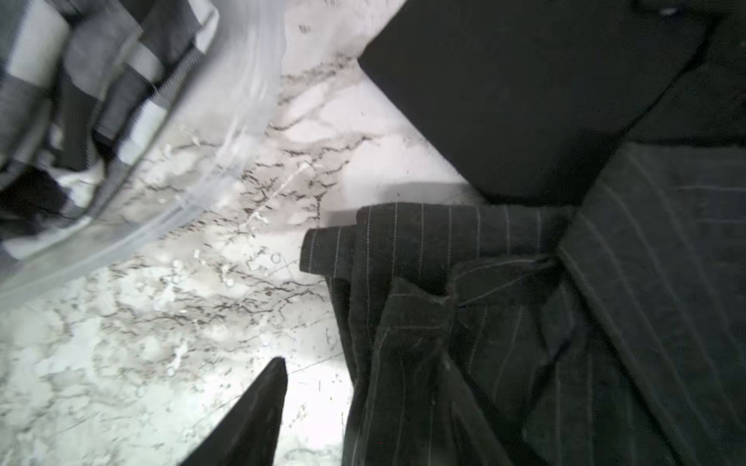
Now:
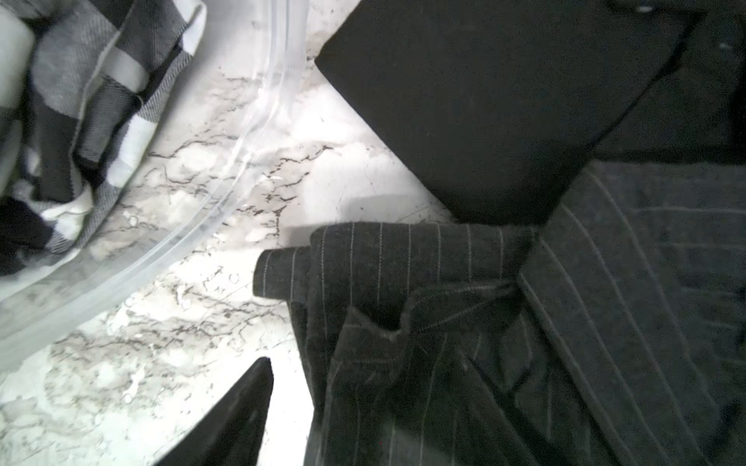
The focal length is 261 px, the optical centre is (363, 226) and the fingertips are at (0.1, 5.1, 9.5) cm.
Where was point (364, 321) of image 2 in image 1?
[412, 289]
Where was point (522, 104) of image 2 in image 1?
[556, 96]
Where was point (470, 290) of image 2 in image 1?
[511, 263]
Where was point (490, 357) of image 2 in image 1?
[531, 328]
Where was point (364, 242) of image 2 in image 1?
[407, 220]
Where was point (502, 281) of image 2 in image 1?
[541, 256]
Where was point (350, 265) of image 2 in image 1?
[393, 241]
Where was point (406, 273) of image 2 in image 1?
[447, 249]
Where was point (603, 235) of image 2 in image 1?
[641, 209]
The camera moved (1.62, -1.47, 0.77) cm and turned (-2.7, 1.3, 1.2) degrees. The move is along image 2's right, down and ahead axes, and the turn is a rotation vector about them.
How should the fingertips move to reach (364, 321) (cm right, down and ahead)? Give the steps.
In image 1: (412, 289)
Lens distortion: small
With the camera's turn undone = (412, 289) rotated by (2.7, -1.3, -1.2) degrees = (407, 275)
Shift in y = 275 - 321 = -46 px
Pixels from centre = 275 - 226 = 49 px
Depth = (focal length * move down - pixels from centre * move ahead) / shift = (261 * (-1.47) - 49 * 0.77) / (-46) = (-383.67 - 37.73) / (-46) = -421.4 / (-46) = 9.2 cm
Right of the camera ~ 0.0 cm
Down from the camera ~ 3.1 cm
From the fingertips = (right, down, depth) - fingertips = (0.0, 3.1, 9.2) - (0.1, 5.1, 9.5) = (-0.1, -2.0, -0.3) cm
Would closing now pinch that exact spot? no
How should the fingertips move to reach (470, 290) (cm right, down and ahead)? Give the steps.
In image 1: (511, 263)
Lens distortion: small
With the camera's turn undone = (511, 263) rotated by (2.7, -1.3, -1.2) degrees = (503, 247)
Shift in y = 247 - 290 = -43 px
Pixels from centre = 247 - 226 = 21 px
Depth = (focal length * move down - pixels from centre * move ahead) / shift = (261 * (-1.47) - 21 * 0.77) / (-43) = (-383.67 - 16.17) / (-43) = -399.84 / (-43) = 9.3 cm
Right of the camera ~ 3.8 cm
Down from the camera ~ 2.1 cm
From the fingertips = (right, down, depth) - fingertips = (3.8, 2.1, 9.3) - (0.1, 5.1, 9.5) = (3.7, -3.0, -0.2) cm
Would closing now pinch that exact spot? no
